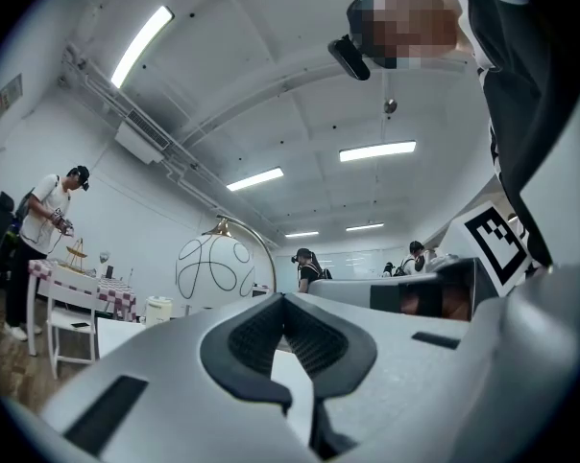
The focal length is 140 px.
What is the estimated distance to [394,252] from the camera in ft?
15.140

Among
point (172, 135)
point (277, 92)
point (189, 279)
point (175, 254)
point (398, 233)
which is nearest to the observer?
point (189, 279)

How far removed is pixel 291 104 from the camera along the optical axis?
1807 millimetres

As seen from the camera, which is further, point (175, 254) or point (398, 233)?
point (398, 233)

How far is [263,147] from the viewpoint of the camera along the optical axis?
8.548ft

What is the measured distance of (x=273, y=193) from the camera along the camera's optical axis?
4.111 metres

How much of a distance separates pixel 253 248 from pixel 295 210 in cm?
204.1

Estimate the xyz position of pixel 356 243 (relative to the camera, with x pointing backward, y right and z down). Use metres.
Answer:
(-5.127, 2.473, 0.476)

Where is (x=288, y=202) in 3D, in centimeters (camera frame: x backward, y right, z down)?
(-459.9, -4.4, -93.2)

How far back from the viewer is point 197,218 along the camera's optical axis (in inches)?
122.99

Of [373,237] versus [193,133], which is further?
[373,237]

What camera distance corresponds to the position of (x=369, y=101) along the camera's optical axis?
1.638m

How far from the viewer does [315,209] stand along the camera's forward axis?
4.999 meters

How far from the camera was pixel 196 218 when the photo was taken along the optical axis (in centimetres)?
309.8

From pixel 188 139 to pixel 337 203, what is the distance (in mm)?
4382

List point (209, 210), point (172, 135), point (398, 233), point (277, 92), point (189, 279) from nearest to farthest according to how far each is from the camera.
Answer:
point (189, 279), point (277, 92), point (172, 135), point (209, 210), point (398, 233)

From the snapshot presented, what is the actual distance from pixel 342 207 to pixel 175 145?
16.194 ft

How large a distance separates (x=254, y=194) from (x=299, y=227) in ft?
8.348

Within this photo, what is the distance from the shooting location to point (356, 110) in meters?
1.831

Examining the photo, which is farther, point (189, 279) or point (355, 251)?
point (355, 251)

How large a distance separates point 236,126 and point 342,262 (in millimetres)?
5112

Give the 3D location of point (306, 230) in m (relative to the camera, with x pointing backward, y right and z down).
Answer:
(-5.870, 0.685, -0.037)

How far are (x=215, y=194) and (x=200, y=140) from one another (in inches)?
61.70
